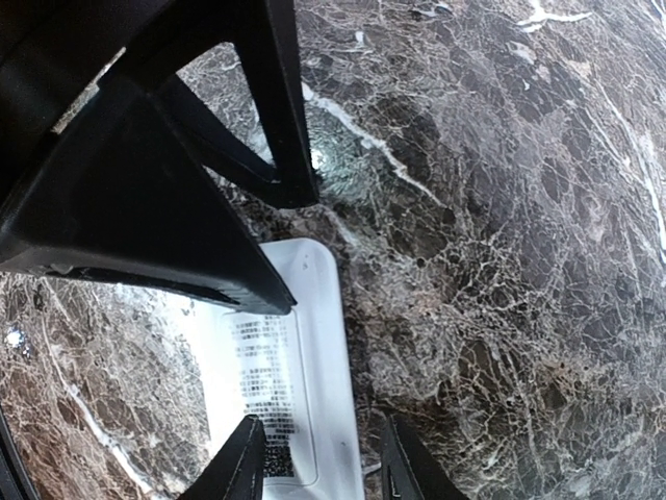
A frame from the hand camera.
Using depth, how far is the surface at <407, 373> from the surface at <356, 138>?
9 cm.
How much distance separates the camera from the surface at <431, 485>?
6 cm.
Need the closer of the surface at <172, 54> and the surface at <256, 371> to the camera.
The surface at <172, 54>.
How far is the surface at <494, 373> from me, looking through this camera?
11 cm.
